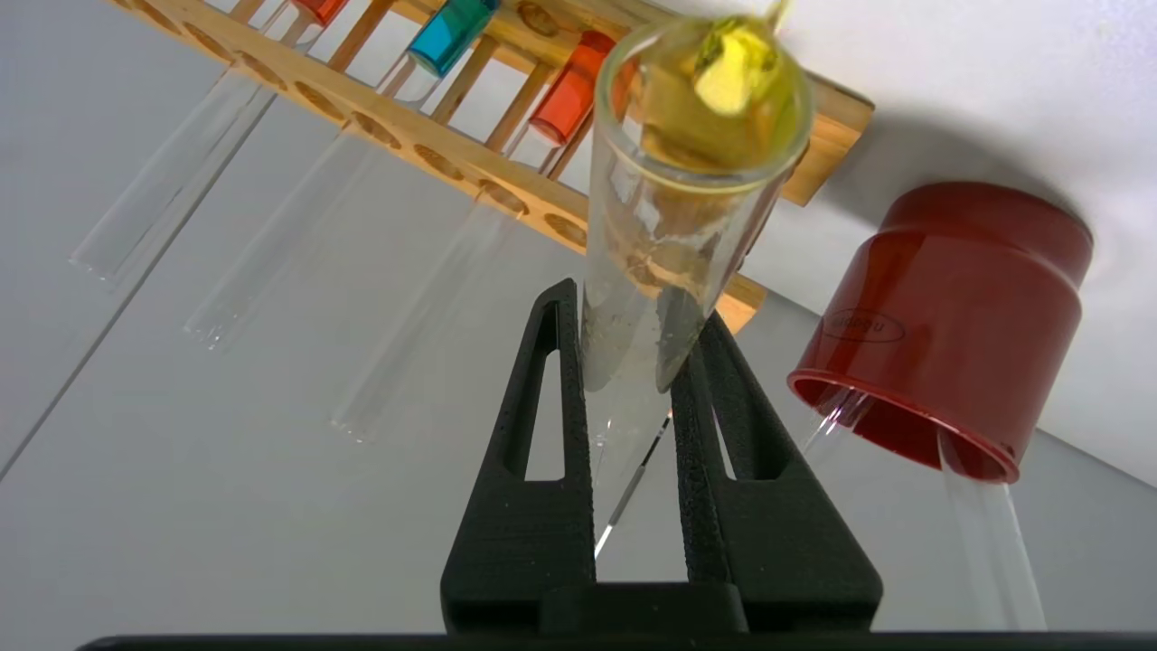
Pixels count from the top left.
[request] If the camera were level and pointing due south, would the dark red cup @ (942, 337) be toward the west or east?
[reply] West.
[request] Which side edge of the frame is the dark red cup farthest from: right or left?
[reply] Left.
